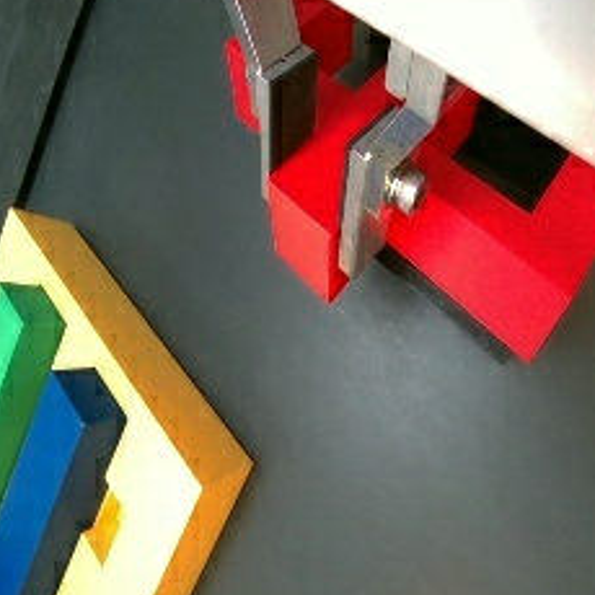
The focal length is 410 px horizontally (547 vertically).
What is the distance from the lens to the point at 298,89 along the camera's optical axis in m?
0.14

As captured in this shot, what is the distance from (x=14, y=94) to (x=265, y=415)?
1.036ft

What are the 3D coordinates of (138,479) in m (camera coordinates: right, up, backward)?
(-0.091, -0.079, -0.231)

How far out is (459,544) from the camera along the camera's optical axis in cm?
20.5

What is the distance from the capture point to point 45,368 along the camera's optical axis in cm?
26.9

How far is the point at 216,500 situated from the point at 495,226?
18.2 centimetres

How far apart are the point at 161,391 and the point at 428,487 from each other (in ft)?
0.53

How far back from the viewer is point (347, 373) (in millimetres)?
236

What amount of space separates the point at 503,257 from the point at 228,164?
0.20 m

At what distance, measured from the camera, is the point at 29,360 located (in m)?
0.26

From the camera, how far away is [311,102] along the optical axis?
15.3 centimetres

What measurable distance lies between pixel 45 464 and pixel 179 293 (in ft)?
0.38

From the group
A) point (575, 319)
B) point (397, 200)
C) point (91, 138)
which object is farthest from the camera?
point (91, 138)

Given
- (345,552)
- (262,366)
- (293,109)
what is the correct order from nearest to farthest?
(293,109) → (345,552) → (262,366)

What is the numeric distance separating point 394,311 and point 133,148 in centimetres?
23.2

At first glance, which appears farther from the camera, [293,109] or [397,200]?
[293,109]

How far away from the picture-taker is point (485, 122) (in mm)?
193

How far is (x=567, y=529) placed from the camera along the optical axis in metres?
0.18

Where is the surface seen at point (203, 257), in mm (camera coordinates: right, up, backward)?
(-67, 21, -287)

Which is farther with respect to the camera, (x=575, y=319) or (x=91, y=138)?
(x=91, y=138)

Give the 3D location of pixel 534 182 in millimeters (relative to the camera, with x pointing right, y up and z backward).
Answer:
(111, 40, -188)

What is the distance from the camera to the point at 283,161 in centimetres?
15.7

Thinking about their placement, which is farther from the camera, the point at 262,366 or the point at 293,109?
the point at 262,366
